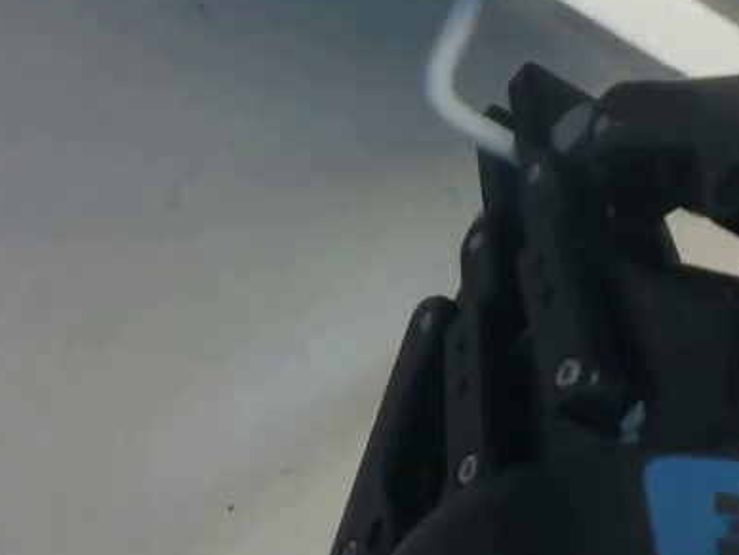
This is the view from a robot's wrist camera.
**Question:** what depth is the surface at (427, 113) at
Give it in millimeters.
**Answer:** about 533mm

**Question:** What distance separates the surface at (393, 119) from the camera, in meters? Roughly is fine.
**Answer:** about 0.53m

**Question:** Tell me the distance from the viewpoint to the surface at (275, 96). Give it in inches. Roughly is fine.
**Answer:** about 20in

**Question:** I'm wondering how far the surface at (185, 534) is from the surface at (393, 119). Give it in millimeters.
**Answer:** about 234mm

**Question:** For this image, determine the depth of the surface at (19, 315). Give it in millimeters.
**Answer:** about 530mm

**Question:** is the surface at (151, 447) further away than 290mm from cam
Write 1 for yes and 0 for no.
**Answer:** 1

